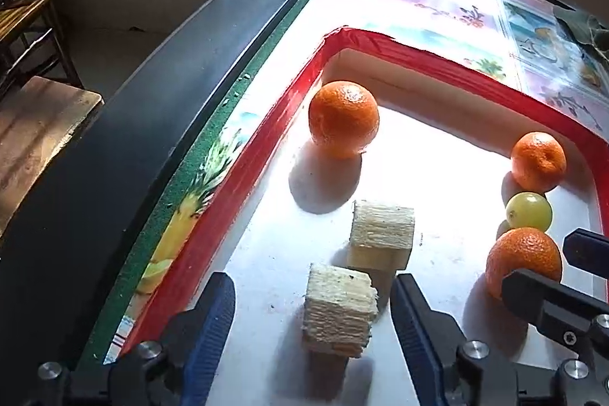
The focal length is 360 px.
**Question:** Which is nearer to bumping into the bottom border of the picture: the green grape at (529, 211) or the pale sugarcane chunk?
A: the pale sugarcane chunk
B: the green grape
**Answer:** A

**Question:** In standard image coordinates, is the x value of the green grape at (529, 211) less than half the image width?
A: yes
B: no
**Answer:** B

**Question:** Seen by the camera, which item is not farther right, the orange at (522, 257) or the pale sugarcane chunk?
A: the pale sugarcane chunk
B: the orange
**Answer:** A

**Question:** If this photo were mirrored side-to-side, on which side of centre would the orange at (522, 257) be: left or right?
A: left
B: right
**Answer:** A

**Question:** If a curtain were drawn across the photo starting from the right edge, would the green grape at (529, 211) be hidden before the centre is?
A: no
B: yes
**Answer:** B

